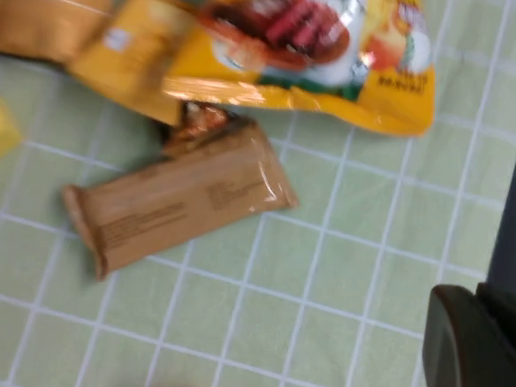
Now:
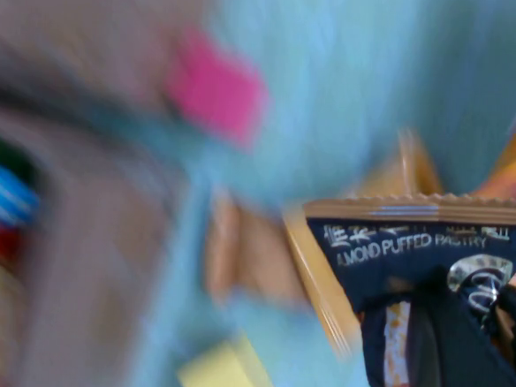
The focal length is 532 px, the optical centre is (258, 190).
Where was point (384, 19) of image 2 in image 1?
out of view
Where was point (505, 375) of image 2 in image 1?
on the gripper
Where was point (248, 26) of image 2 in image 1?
out of view
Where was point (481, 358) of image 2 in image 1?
on the gripper
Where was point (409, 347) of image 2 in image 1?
on the gripper
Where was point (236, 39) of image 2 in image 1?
out of view
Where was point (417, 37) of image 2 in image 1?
out of view
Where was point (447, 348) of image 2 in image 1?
on the gripper
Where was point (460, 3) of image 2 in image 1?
out of view
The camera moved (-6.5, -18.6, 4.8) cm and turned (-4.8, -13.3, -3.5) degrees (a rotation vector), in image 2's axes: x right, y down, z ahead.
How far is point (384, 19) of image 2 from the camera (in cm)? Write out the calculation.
Match in image 1: out of view, so can't triangulate
Depth: about 35.9 cm
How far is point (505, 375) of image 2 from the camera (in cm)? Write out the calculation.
Match in image 1: it moves with the camera, so can't triangulate
Depth: about 7.7 cm
